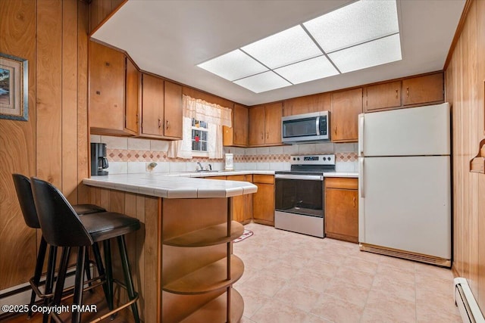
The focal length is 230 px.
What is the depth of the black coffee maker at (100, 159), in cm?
231.8
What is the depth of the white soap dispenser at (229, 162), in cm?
411.7
